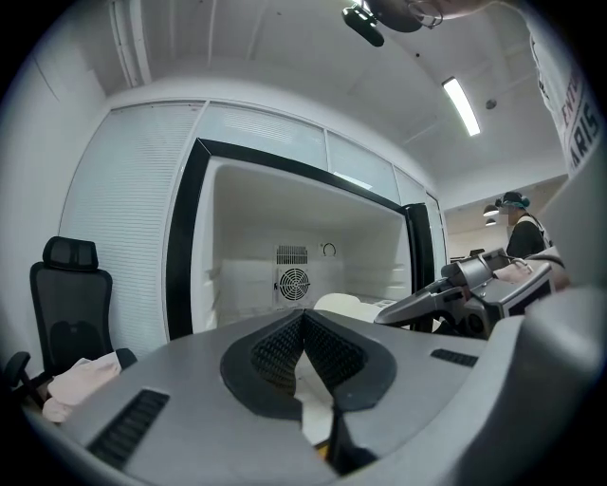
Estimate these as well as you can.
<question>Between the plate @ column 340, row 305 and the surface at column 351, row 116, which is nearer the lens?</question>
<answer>the plate @ column 340, row 305</answer>
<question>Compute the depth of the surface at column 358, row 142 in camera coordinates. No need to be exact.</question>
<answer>1323 millimeters</answer>
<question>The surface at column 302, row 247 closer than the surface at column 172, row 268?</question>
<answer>no</answer>
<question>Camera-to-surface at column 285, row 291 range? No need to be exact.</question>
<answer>334 millimeters</answer>
